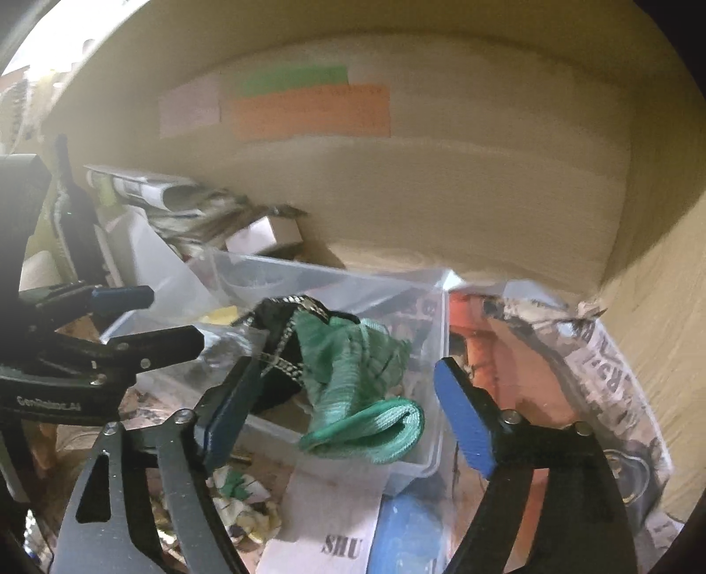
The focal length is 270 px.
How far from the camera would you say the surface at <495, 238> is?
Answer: 0.286 metres
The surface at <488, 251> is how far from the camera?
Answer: 0.298 metres
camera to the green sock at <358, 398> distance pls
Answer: 0.119 metres
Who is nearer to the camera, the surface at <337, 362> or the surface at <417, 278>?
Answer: The surface at <337, 362>
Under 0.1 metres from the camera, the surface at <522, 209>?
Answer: No
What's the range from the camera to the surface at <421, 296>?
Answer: 0.234 metres
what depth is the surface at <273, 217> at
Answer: 0.307 metres
